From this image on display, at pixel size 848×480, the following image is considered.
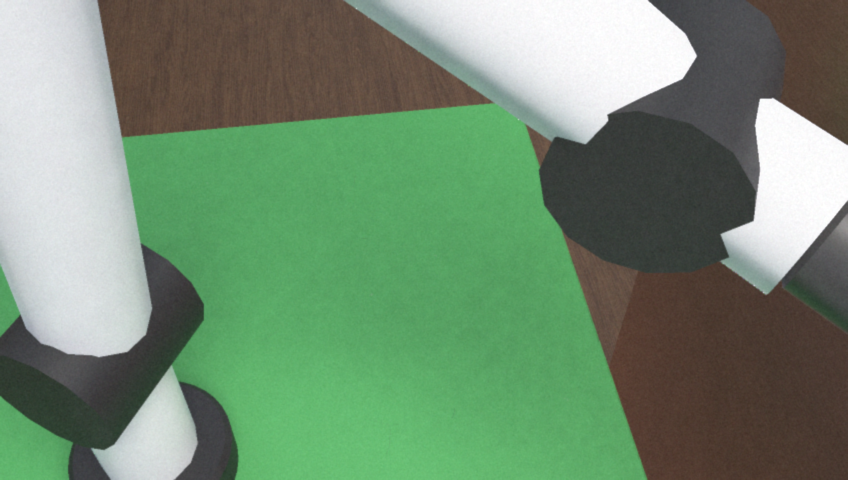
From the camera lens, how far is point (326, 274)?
703 millimetres

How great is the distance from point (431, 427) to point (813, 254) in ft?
1.175

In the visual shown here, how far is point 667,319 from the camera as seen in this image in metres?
1.030

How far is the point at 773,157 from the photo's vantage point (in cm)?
30.4

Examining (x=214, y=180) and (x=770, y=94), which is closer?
(x=770, y=94)

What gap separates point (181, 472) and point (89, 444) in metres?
0.097

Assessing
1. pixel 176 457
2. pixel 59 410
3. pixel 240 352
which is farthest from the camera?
pixel 240 352

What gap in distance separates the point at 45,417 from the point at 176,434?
0.280 feet

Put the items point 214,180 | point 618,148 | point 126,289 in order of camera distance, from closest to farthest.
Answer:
point 618,148 < point 126,289 < point 214,180

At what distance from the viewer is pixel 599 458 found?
0.595 metres

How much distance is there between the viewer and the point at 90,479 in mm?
545

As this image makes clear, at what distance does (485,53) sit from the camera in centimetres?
27.7

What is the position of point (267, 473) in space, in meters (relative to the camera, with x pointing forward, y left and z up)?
(0.586, 0.107, -0.160)

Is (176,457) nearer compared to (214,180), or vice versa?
(176,457)

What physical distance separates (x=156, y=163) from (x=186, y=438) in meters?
0.331

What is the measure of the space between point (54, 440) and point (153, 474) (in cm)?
11.7

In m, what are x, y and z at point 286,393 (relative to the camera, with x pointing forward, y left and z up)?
(0.628, 0.101, -0.113)

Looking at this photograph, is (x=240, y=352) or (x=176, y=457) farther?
(x=240, y=352)

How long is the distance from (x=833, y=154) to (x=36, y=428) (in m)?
0.544

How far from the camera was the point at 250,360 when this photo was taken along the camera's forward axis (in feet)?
2.122

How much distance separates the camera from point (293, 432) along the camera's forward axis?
0.607m

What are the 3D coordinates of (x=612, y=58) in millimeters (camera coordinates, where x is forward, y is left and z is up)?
(287, -63, 61)

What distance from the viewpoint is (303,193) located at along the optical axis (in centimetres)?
76.5
